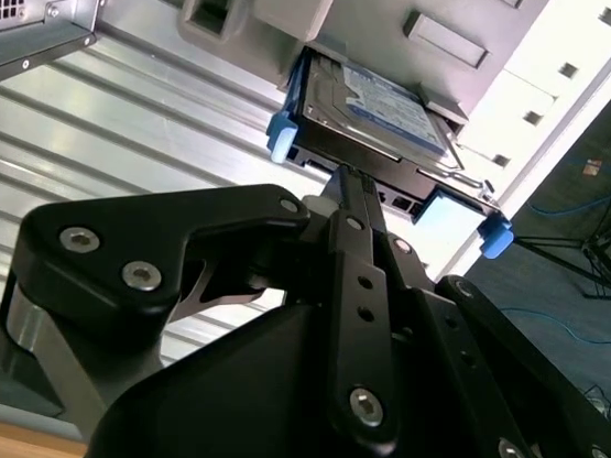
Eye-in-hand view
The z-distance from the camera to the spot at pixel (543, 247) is 132.9 centimeters.
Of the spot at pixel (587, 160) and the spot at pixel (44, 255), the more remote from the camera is the spot at pixel (587, 160).
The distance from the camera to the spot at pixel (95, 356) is 7.2 centimeters.
